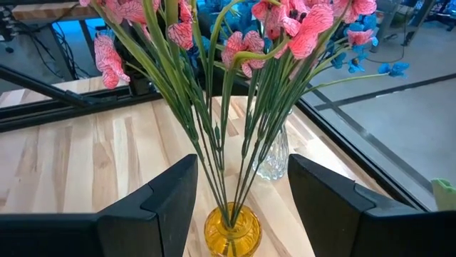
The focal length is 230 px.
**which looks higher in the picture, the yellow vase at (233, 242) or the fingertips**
the fingertips

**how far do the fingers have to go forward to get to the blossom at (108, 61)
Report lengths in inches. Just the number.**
2

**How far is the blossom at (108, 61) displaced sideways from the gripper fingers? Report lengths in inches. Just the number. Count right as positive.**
-3

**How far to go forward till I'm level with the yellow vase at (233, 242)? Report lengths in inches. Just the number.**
4

